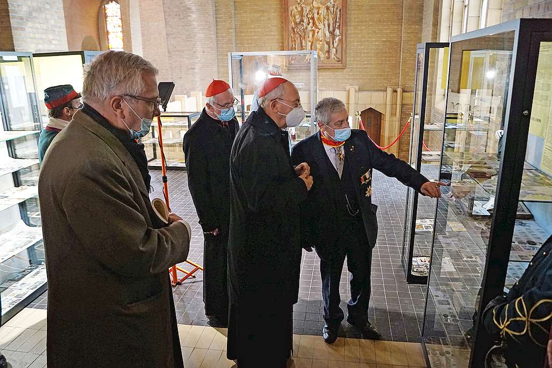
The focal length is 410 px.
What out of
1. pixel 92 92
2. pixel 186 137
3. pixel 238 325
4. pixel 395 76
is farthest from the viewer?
pixel 395 76

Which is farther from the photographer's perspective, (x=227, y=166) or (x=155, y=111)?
(x=227, y=166)

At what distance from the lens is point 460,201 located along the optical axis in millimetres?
2480

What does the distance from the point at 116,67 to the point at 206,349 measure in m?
2.38

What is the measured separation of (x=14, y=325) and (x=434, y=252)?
3.58m

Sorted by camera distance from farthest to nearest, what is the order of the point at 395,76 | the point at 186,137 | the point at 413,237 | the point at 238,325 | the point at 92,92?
the point at 395,76 → the point at 413,237 → the point at 186,137 → the point at 238,325 → the point at 92,92

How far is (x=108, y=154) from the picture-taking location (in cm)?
154

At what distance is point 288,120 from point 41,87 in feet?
15.9

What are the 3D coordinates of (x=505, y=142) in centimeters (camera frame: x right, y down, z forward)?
(98, -18, 173)

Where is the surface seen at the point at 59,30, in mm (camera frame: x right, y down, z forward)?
(-3257, -2312, 6102)

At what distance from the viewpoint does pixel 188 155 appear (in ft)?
10.5

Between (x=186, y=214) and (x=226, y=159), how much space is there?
3448mm

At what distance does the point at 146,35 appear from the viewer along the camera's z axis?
14336 mm

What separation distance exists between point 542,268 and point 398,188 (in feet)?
22.1

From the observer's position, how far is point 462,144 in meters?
2.55

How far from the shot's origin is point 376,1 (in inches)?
464

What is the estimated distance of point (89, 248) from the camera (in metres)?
1.52

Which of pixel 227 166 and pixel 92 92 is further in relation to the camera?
pixel 227 166

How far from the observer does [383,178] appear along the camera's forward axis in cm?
866

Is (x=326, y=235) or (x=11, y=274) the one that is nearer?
(x=326, y=235)

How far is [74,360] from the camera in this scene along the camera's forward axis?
169 cm

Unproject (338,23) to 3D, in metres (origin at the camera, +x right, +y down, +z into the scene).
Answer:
(1.85, -4.76, 12.06)

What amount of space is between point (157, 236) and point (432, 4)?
10189 millimetres
